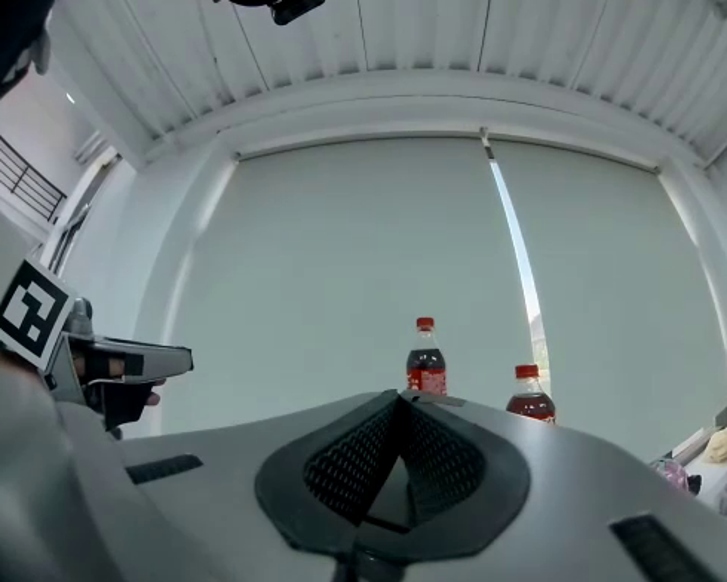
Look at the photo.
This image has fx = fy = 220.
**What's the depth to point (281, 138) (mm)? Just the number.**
1324

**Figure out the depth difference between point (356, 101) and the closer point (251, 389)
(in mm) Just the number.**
271

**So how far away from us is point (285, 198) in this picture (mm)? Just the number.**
1170

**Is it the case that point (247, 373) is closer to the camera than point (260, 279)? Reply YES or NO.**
YES

